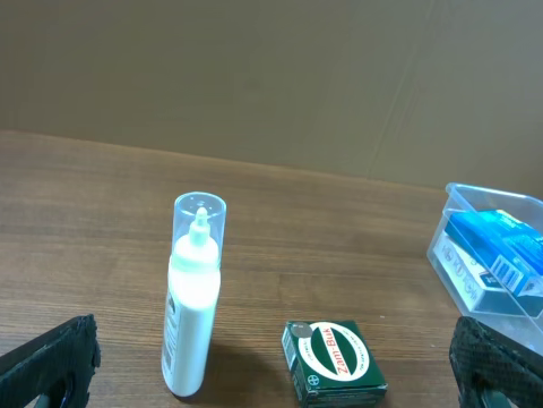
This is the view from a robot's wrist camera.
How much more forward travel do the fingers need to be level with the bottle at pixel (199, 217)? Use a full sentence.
Projected onto the approach axis, the distance from the fingertips to the bottle at pixel (199, 217) comes to 10.0 cm.

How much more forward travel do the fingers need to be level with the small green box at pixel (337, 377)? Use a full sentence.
Projected onto the approach axis, the distance from the fingertips to the small green box at pixel (337, 377) comes to 11.0 cm.

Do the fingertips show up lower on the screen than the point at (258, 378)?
No.

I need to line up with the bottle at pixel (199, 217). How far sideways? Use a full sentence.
The arm's lateral step to align the jaws with the bottle at pixel (199, 217) is 4.0 cm left.

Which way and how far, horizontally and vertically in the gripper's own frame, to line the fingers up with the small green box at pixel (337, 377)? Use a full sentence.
Aligning the claw with the small green box at pixel (337, 377) in the gripper's frame takes 4.4 cm right and 15.3 cm down.

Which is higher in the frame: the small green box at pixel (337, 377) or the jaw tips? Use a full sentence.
In the frame, the jaw tips appear higher than the small green box at pixel (337, 377).

